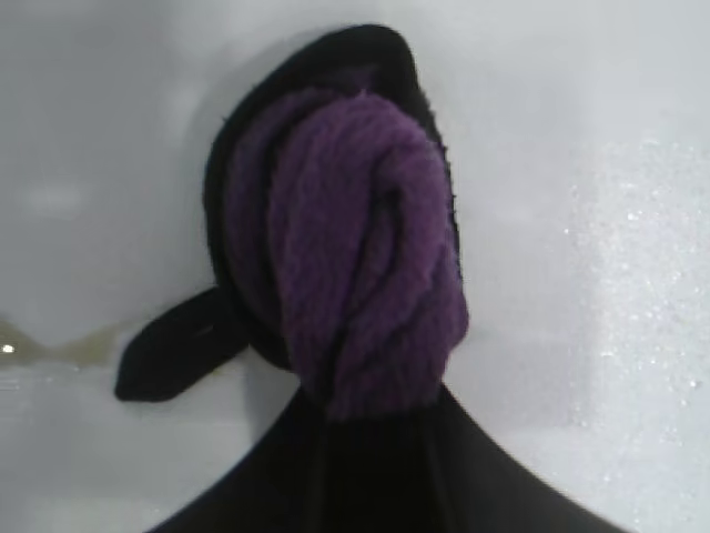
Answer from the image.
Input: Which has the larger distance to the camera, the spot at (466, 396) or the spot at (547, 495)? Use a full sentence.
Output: Between the spot at (466, 396) and the spot at (547, 495), the greater distance from the camera belongs to the spot at (466, 396).
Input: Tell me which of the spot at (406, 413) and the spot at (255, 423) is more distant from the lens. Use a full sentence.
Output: Comparing the spot at (255, 423) and the spot at (406, 413), the more distant object is the spot at (255, 423).
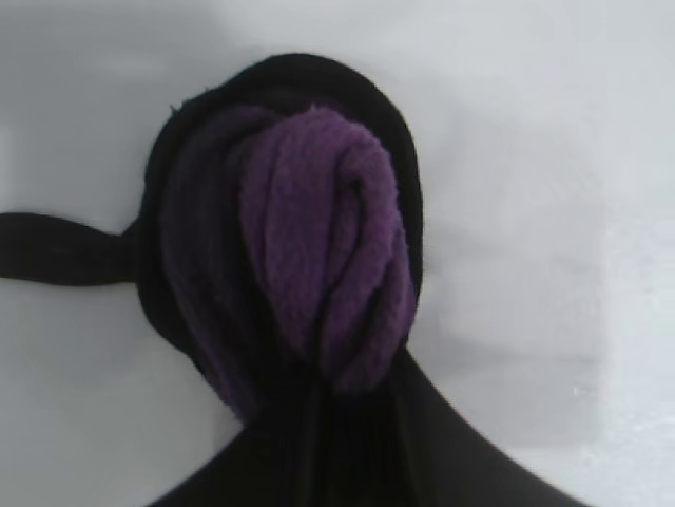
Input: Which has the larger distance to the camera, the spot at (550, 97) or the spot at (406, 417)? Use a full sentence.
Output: Between the spot at (550, 97) and the spot at (406, 417), the greater distance from the camera belongs to the spot at (550, 97).
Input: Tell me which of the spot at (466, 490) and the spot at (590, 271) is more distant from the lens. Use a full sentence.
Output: Comparing the spot at (590, 271) and the spot at (466, 490), the more distant object is the spot at (590, 271).
